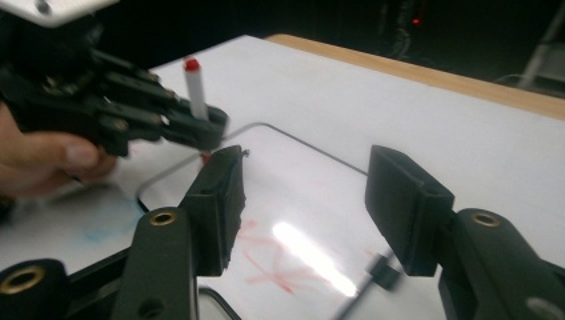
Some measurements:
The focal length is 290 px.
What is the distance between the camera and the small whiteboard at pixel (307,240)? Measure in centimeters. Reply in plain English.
Somewhere near 21.2 centimetres.
